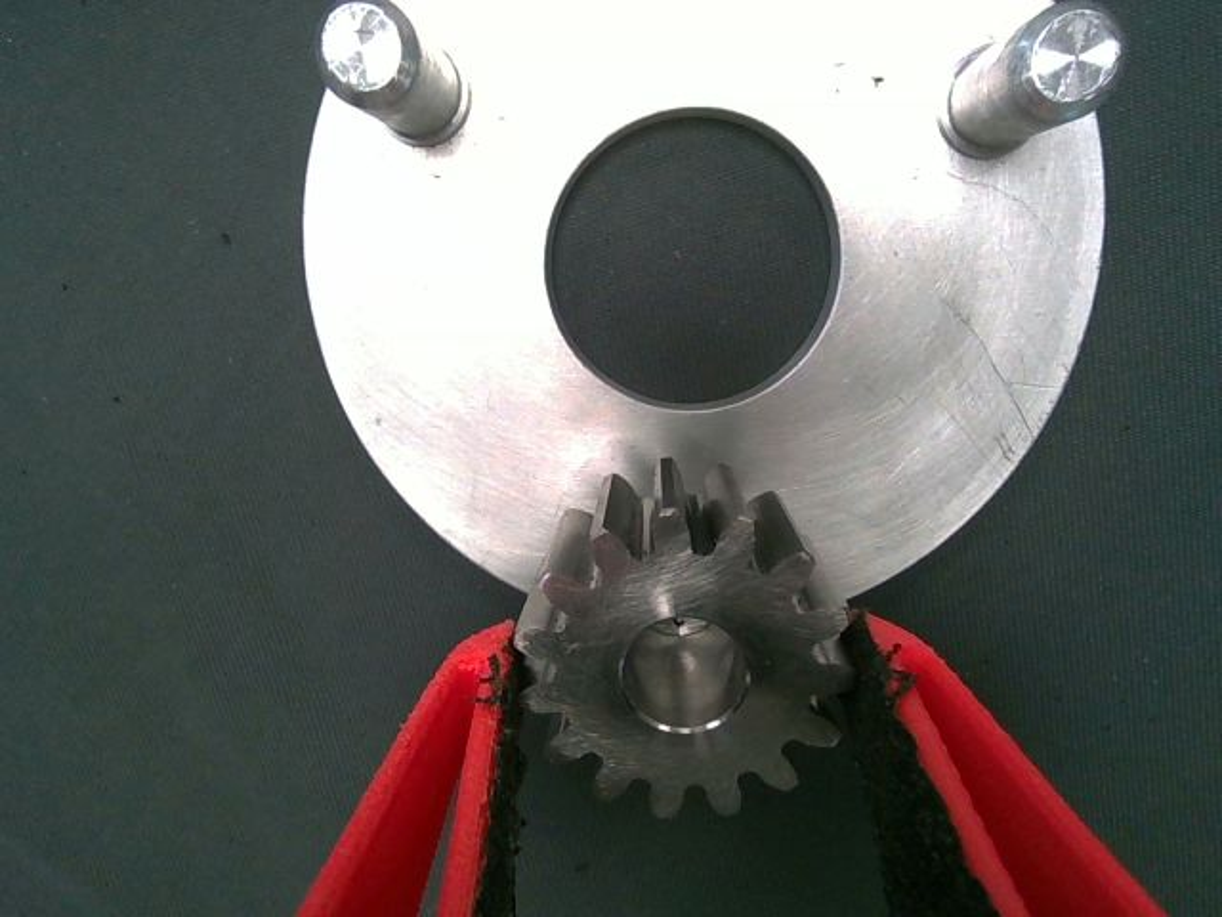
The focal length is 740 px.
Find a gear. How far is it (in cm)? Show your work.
Position in the image: (655, 688)
Edges: (596, 511), (755, 772)
Size in the image = √((755 - 596)² + (772 - 511)²) = 306 px
Physical size ≈ 3.9 cm
Distance from the camera = focal length × physical size / size in the image = 740 × 3.9 / 306 = 9.4 cm
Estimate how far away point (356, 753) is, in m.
0.156
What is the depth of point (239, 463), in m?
0.141
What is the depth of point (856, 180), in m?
0.119
